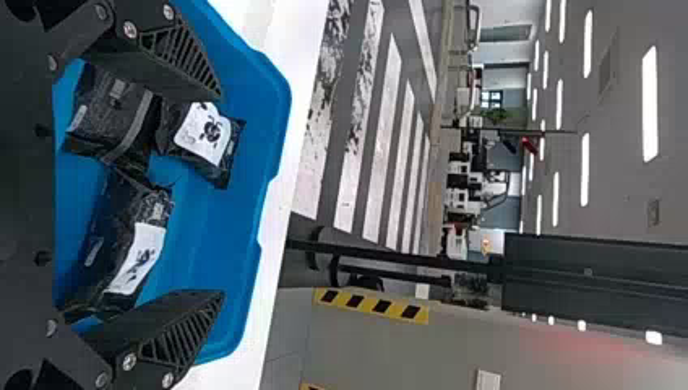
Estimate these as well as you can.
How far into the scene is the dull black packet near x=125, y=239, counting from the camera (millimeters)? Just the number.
276
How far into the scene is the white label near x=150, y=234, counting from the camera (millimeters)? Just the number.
298
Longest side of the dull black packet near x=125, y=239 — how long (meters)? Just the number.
0.11
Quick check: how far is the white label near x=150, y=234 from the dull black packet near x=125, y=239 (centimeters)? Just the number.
2
